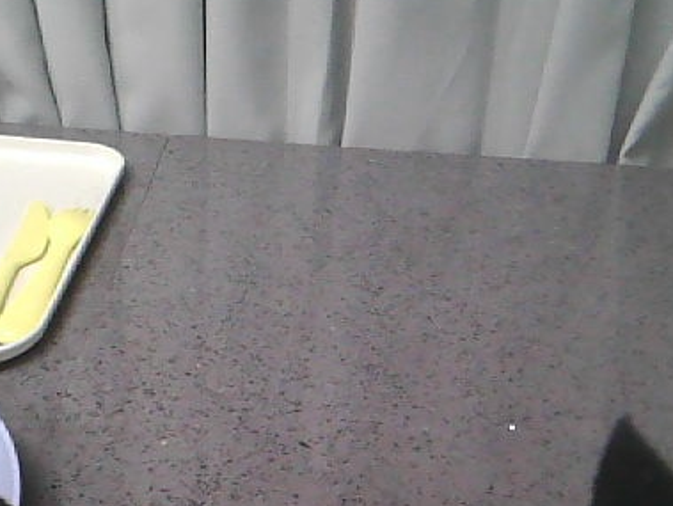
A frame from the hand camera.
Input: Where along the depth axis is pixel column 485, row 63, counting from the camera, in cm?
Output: Roughly 69.6 centimetres from the viewpoint.
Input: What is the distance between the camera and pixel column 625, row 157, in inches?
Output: 29.0 inches from the camera.
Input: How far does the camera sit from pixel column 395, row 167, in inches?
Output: Around 27.6 inches.
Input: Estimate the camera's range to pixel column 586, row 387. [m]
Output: Close to 0.477 metres.
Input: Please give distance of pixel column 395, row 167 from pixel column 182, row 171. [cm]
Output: Around 16.8 centimetres.
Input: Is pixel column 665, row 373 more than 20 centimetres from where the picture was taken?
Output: yes
